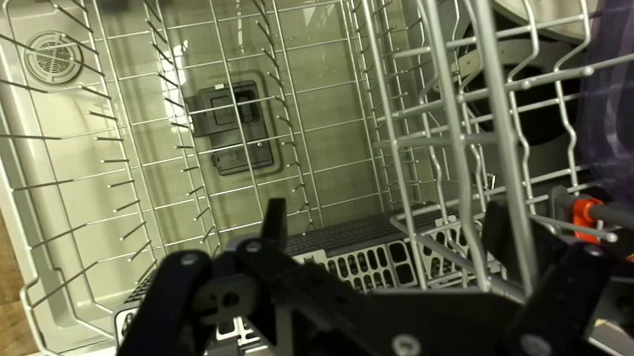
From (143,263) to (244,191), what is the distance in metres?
0.201

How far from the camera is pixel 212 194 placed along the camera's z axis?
0.598 m

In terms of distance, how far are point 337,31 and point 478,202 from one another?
0.353 metres

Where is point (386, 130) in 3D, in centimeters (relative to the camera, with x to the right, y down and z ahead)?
(11.6, -8.4, 62.8)

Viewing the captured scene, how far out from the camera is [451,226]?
463 millimetres

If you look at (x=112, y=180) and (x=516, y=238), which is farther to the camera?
(x=112, y=180)

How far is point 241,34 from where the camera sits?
586 mm

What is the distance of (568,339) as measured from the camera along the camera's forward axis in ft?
0.232

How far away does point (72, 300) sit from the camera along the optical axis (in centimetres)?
55.5

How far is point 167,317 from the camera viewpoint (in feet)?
0.277

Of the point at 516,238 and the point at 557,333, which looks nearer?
the point at 557,333

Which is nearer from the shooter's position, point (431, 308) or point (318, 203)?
point (431, 308)

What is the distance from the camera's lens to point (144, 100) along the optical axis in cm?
57.5

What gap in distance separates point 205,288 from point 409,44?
600 mm

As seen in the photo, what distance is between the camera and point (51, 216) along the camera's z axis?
57.2cm

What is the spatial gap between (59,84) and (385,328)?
2.162 ft

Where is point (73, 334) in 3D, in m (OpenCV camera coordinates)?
(-0.398, 0.253, 0.589)

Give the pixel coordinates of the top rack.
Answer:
[503, 124]
